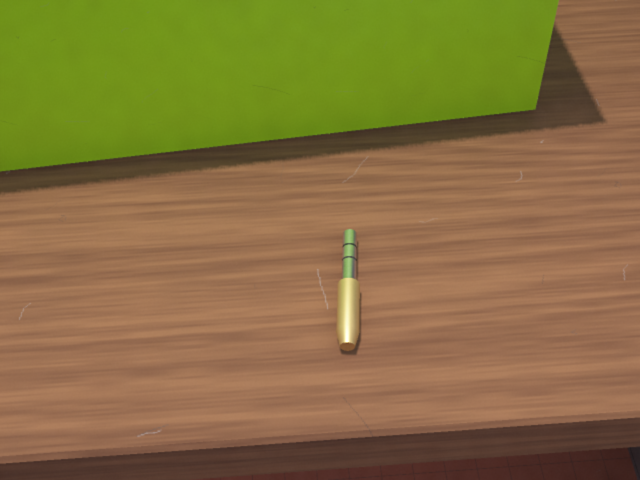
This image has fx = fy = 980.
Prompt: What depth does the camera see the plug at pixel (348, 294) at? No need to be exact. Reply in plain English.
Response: That's 0.41m.

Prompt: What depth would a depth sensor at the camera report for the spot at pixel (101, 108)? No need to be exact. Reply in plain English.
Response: Somewhere near 0.45m.

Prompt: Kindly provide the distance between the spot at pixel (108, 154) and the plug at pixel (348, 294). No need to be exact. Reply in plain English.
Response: It comes to 0.15m.

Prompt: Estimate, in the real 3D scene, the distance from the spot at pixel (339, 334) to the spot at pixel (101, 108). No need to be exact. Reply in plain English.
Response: Around 0.16m, point to point.

